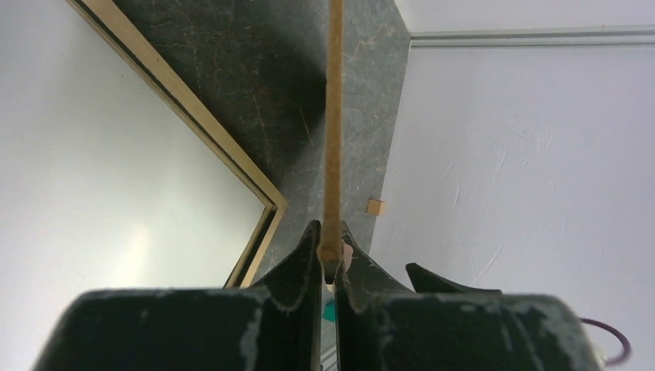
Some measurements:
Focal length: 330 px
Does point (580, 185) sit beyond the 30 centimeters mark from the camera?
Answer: Yes
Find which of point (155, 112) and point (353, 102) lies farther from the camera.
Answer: point (353, 102)
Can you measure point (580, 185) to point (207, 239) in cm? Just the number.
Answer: 70.0
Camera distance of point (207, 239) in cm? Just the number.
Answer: 32.8
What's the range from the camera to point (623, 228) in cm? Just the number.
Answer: 61.9
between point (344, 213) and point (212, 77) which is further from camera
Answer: point (344, 213)
